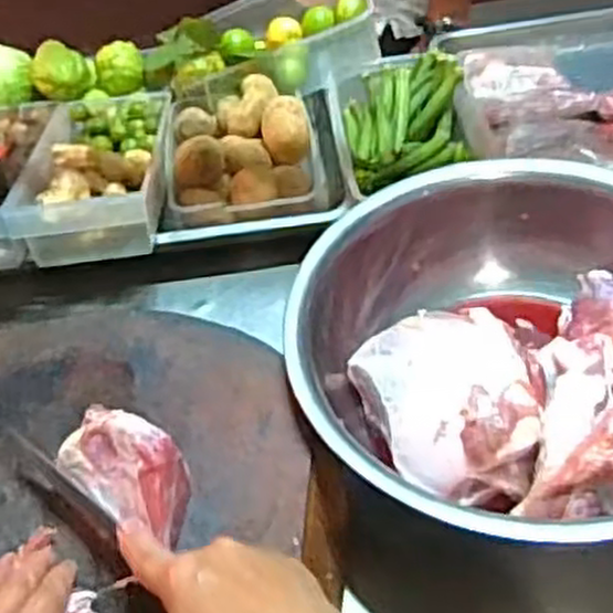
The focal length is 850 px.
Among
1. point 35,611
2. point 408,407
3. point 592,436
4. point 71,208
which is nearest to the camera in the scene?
point 35,611

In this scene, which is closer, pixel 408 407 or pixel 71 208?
pixel 408 407

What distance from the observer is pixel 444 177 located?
29.52 inches

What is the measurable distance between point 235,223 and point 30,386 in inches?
10.93

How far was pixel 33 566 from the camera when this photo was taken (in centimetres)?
54.3

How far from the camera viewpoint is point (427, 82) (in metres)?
0.944

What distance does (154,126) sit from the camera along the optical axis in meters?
0.946

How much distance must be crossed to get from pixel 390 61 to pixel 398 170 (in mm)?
154

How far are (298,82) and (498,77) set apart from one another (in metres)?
0.241

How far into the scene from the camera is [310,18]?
1036 mm

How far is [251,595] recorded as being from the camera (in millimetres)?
430

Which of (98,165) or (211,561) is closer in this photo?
(211,561)

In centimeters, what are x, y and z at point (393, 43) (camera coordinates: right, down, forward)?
(13.8, -41.7, 131.7)

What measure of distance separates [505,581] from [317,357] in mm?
220

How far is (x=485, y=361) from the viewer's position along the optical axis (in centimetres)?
63.9

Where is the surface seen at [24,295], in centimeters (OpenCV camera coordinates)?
(-28.7, -1.2, 88.8)

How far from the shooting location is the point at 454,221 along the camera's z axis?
2.502 feet

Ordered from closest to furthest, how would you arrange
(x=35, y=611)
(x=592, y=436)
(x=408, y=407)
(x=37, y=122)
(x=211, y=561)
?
(x=211, y=561) → (x=35, y=611) → (x=592, y=436) → (x=408, y=407) → (x=37, y=122)

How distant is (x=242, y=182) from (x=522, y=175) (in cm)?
28.4

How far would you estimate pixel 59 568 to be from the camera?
1.774 feet

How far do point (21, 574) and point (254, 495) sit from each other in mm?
151

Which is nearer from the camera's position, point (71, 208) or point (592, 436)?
point (592, 436)

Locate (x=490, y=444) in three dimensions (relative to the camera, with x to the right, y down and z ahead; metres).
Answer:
(0.131, 0.098, 0.600)
